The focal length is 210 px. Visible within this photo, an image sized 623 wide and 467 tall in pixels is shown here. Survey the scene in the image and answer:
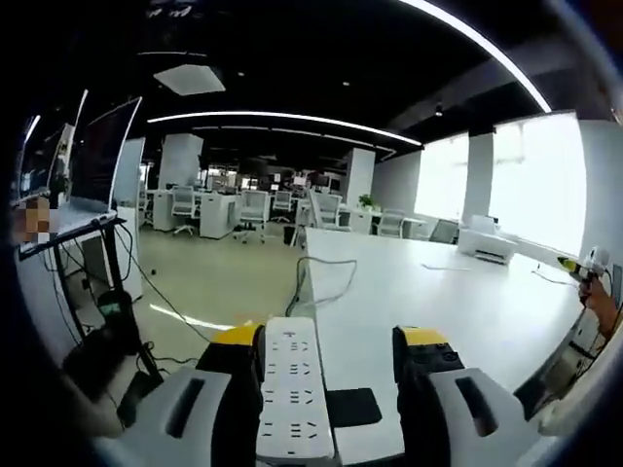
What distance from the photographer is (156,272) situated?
1.58 m

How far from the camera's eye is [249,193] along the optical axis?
3.26 meters

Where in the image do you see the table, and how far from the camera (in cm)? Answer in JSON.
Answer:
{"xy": [458, 306], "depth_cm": 40.4}

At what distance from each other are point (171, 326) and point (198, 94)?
3906 mm

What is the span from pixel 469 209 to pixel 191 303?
13.032 ft

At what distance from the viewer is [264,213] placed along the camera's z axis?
3.38m

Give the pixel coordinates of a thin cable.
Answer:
(331, 262)

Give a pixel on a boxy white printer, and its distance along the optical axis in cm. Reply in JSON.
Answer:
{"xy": [487, 250], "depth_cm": 102.9}

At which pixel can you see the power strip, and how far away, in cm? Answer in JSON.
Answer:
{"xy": [293, 387], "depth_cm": 16.6}

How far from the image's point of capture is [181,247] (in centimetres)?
244.6

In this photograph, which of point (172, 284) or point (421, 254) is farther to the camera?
point (172, 284)

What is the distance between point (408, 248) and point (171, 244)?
123.13 inches

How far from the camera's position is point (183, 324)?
105.8 centimetres

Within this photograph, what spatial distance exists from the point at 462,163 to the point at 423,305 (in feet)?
12.57

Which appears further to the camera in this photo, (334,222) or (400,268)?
(334,222)

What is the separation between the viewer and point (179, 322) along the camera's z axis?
1.06m

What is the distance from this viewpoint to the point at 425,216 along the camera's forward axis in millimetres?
4189

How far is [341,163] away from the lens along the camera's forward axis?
5.92 metres

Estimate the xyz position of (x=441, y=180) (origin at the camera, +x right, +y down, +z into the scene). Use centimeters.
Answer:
(243.3, -110.1, 370.5)

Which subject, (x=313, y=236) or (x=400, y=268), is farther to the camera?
(x=313, y=236)

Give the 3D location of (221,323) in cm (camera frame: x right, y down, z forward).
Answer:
(-73.3, 63.8, 120.8)
